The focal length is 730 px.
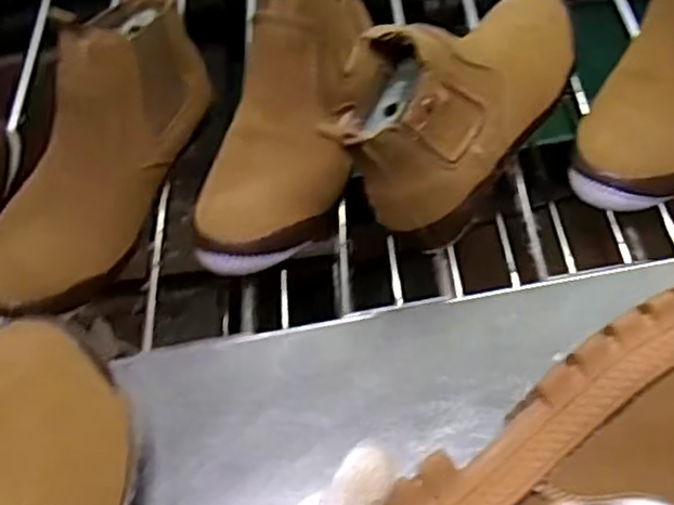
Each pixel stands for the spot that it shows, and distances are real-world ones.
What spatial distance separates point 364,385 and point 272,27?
258 millimetres

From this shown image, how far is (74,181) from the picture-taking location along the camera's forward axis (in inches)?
21.40

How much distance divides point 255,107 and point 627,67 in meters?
0.281

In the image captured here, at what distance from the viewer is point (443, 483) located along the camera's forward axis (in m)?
0.311

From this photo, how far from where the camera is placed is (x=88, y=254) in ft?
1.794

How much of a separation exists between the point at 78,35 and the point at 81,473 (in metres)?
0.289

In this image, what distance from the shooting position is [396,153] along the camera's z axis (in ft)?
1.537

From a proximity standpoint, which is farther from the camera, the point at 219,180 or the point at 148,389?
the point at 219,180

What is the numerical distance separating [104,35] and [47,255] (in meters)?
0.155

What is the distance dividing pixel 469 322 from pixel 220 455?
0.170m

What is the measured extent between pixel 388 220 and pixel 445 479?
0.767ft

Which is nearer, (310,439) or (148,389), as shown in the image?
(310,439)

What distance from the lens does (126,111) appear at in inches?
21.62

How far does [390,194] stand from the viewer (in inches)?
19.23

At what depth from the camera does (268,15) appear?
1.716 feet

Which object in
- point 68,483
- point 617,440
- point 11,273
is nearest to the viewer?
point 617,440

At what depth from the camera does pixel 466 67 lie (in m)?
0.500

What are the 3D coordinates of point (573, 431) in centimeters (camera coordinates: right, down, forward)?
(10.4, 7.9, 30.8)

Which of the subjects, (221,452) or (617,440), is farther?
(221,452)

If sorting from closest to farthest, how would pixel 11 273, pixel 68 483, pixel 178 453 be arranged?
pixel 68 483 → pixel 178 453 → pixel 11 273

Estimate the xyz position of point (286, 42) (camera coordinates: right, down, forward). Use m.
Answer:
(-0.034, -0.149, 0.526)

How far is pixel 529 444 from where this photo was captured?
1.026 feet

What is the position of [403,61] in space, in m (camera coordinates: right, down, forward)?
(0.047, -0.131, 0.496)
